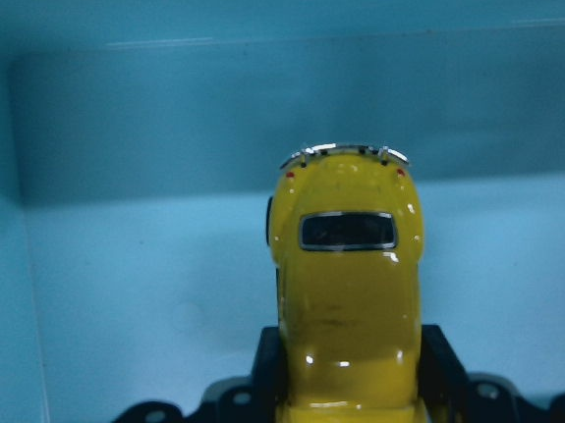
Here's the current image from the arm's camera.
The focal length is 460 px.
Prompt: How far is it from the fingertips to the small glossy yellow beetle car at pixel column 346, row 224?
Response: roughly 2.1 inches

